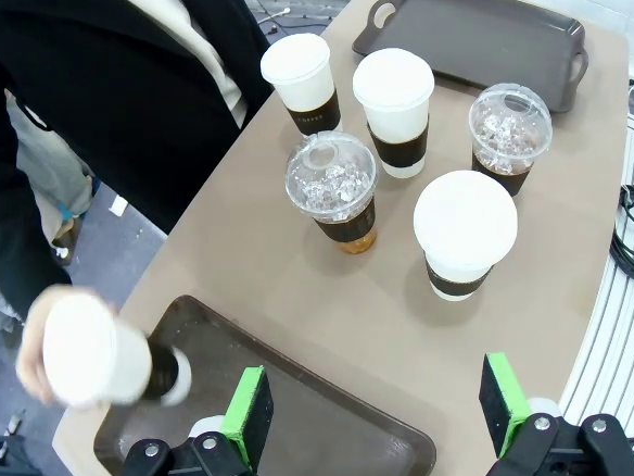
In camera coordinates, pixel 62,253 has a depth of one hundred eighty-seven centimetres.
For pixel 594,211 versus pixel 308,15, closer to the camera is pixel 594,211.
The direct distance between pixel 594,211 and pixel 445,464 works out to thirty-eight centimetres.
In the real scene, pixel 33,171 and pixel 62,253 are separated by forty-nine centimetres, point to point.
